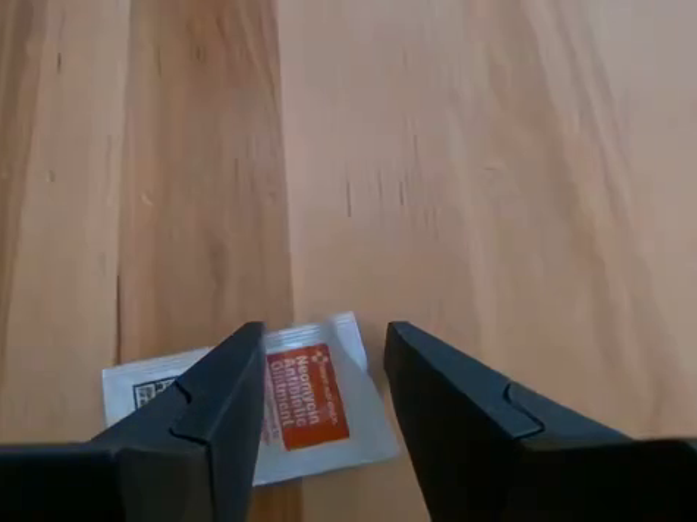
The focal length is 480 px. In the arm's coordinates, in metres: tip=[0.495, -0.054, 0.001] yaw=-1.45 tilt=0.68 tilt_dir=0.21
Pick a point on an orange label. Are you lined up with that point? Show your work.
Orange label: pixel (305, 398)
Spot straight below the gripper: (333, 340)
Error right in the image ~ -0.006 m
Error up in the image ~ -0.012 m
Image right, in the arm's axes = (cos(yaw), sin(yaw)) = (cos(-1.45), sin(-1.45)) = (0.121, -0.993)
Image up, in the arm's axes = (-sin(yaw), cos(yaw)) = (0.993, 0.121)
Move = error right * image right + error up * image up = -0.006 * (0.121, -0.993) + (-0.012) * (0.993, 0.121) = (-0.013, 0.005) m
Goal = tip + move = (0.495, -0.054) + (-0.013, 0.005) = (0.482, -0.049) m
Distance to move = sqrt((-0.013)**2 + 0.005**2) = 0.014 m
Lined up (within 0.02 m)? 0.014 < 0.02, so yes
